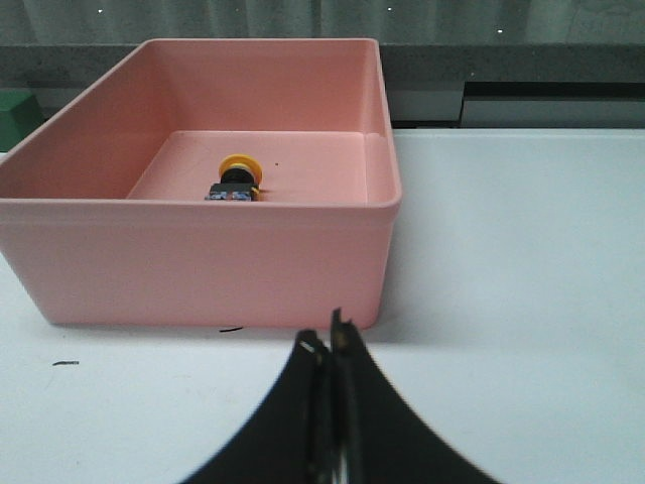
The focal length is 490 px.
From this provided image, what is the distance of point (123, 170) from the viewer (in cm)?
44.7

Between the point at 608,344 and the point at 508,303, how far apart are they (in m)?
0.062

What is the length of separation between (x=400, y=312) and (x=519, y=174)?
231mm

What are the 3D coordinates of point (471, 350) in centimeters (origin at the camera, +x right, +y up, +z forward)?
(9.4, -7.4, 30.8)

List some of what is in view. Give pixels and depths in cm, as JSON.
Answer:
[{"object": "pink bin", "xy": [203, 247], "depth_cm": 27.8}, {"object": "button", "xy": [237, 178], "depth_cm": 41.7}]

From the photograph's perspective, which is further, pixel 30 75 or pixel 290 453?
pixel 30 75

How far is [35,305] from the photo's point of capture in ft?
1.035

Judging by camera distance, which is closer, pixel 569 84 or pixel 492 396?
pixel 492 396

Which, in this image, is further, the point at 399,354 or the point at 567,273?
the point at 567,273

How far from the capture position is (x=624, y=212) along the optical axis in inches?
16.91

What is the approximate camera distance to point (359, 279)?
28.8 cm

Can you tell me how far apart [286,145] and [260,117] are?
50 millimetres

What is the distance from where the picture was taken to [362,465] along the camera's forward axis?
64 mm

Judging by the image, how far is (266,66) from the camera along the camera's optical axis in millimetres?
523

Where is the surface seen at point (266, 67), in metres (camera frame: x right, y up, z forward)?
(-0.055, 0.171, 0.523)

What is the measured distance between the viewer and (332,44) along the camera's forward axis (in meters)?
0.507

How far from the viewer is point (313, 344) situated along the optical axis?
0.118 metres

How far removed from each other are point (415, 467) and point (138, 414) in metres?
0.248
